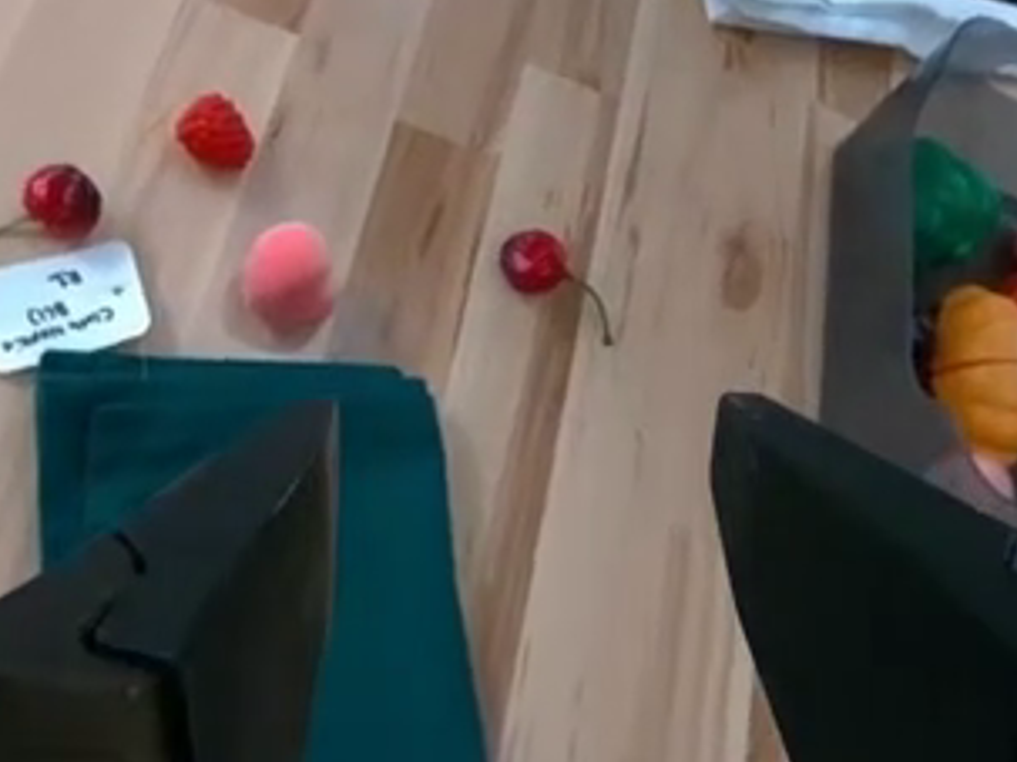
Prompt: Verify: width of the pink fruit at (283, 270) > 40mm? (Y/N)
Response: N.

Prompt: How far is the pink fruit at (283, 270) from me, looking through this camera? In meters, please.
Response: 0.348m.

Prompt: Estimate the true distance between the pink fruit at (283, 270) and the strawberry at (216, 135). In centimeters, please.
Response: 5.6cm.

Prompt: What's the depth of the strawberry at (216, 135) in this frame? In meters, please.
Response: 0.368m.

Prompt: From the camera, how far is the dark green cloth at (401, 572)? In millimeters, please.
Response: 341mm.

